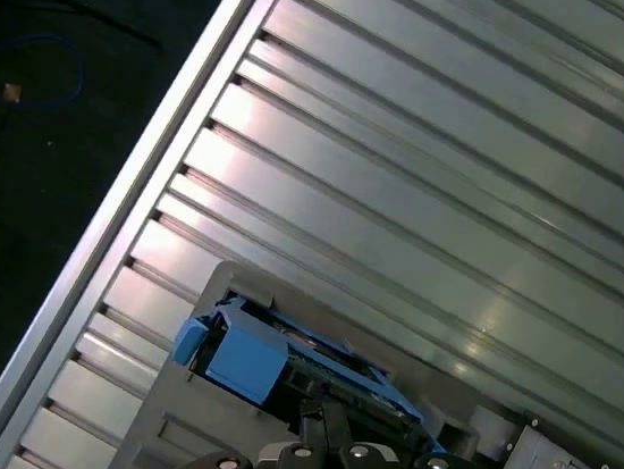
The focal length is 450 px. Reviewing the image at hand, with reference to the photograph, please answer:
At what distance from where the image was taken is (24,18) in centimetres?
115.0

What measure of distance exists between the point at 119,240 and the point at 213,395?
0.133 metres

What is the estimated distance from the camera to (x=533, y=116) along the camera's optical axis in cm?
35.3

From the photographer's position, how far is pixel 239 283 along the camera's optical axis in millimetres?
319

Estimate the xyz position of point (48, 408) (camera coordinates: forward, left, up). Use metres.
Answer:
(0.320, 0.195, -0.128)

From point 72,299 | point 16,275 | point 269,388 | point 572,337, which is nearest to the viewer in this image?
point 269,388

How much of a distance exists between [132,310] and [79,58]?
1092mm

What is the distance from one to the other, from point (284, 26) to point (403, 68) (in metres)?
0.097

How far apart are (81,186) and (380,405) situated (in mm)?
1153

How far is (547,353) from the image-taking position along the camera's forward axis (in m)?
0.345

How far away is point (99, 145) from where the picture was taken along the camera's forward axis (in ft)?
3.758

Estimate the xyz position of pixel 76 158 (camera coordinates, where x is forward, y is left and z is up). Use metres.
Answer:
(1.139, 0.612, 0.198)

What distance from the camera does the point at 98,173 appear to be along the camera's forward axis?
1.141m

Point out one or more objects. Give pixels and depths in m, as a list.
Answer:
- disk (239, 353): 0.173 m

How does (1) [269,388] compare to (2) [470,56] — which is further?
(2) [470,56]

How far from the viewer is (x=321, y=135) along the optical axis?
0.342 metres

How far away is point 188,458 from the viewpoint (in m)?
0.304

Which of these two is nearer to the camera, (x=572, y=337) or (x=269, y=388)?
(x=269, y=388)
